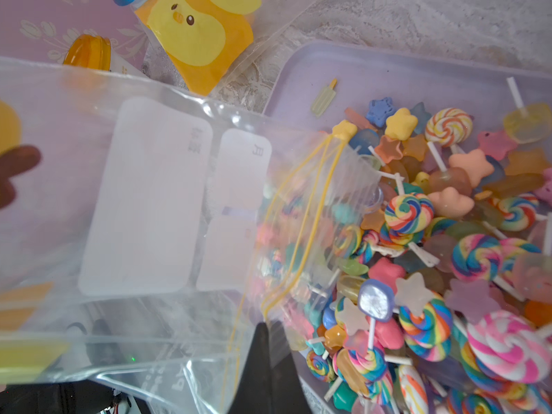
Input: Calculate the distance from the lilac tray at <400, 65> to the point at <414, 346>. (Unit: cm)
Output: Estimated: 19.9 centimetres.
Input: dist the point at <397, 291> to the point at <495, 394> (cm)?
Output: roughly 5.3 centimetres
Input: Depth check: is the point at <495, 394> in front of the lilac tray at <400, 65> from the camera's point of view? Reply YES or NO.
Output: YES
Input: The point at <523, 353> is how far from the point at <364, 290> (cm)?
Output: Close to 7.0 centimetres.
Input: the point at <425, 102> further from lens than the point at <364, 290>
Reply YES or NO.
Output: YES
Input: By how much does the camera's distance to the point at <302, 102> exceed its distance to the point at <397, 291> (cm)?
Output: 10.2 centimetres, approximately.
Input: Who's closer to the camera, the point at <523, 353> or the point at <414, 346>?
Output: Pretty sure it's the point at <523, 353>.
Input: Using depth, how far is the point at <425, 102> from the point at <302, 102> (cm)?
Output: The distance is about 11.0 centimetres.
